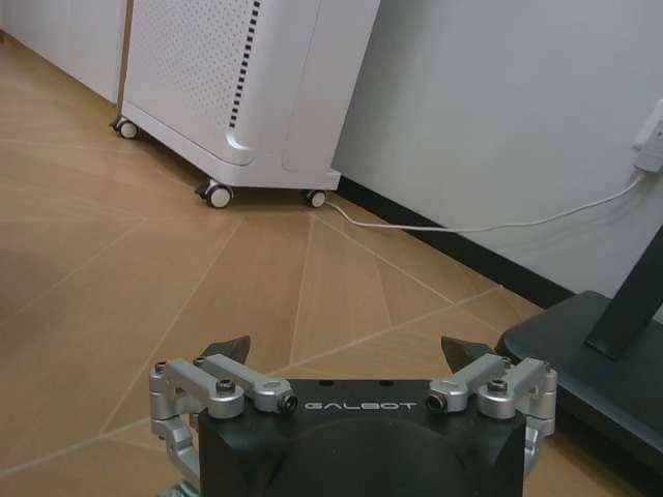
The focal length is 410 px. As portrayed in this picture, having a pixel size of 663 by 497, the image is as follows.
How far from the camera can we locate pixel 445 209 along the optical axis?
3.309 ft

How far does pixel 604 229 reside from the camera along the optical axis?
0.78 metres

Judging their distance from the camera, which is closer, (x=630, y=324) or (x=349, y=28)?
(x=630, y=324)

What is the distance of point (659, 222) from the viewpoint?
722 mm

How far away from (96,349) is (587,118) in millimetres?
907

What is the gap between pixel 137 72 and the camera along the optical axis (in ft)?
3.40

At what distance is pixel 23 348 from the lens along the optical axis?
0.37 meters

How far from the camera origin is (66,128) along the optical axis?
1.04 meters

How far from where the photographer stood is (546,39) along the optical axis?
0.82m

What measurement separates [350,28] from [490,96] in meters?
0.35

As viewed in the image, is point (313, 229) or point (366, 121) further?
point (366, 121)

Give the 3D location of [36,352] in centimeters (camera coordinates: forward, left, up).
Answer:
(37.2, 26.7, -9.4)

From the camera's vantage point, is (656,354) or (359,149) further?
(359,149)

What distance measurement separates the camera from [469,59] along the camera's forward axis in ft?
3.07

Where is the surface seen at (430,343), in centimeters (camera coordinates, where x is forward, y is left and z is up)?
(59.9, -15.5, -13.6)

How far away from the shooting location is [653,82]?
0.71 m

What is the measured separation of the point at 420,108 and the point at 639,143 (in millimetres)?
480

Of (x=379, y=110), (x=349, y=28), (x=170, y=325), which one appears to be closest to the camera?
(x=170, y=325)

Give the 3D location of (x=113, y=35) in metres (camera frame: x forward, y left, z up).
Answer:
(1.089, 0.574, 0.584)

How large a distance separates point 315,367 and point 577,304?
18.76 inches

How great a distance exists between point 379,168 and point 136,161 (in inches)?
24.77

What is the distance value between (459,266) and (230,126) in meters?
0.60

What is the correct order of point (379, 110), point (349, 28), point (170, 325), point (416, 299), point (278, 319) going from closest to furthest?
point (170, 325)
point (278, 319)
point (416, 299)
point (349, 28)
point (379, 110)
